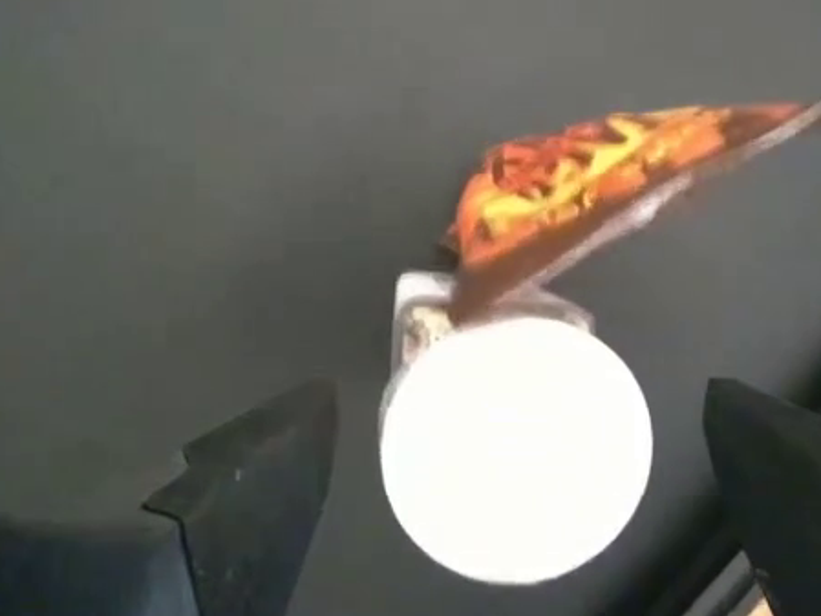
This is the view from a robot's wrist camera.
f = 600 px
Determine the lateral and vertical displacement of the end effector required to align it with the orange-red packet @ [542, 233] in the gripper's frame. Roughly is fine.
Slide 0 centimeters right and 3 centimeters up.

